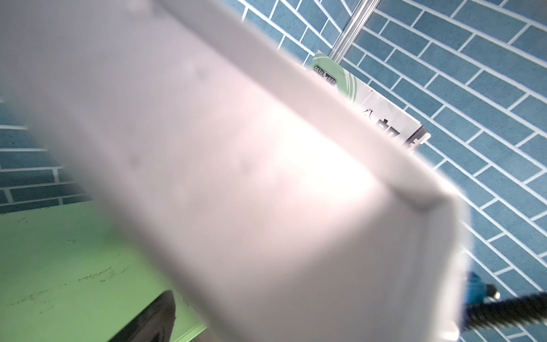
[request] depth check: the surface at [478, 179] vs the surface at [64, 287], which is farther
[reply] The surface at [478, 179]
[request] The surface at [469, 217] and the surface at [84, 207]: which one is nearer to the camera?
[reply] The surface at [84, 207]
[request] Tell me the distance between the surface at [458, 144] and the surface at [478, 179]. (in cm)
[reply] 8.8 centimeters
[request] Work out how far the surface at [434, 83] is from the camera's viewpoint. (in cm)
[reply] 48.8 centimeters
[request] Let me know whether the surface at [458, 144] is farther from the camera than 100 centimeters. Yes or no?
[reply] No
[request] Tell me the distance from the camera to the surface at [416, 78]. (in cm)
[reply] 50.9 centimeters
